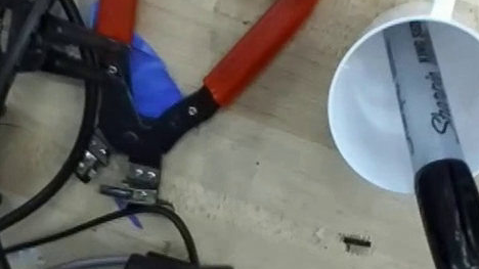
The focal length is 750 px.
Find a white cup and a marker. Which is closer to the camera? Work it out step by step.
White cup: at (360, 101), depth ~ 36.7 cm
Marker: at (446, 193), depth ~ 27.9 cm
Compare the depths: 27.9 < 36.7
Answer: marker
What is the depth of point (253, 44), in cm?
36.5
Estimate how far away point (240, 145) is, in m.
0.401
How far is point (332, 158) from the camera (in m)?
0.396
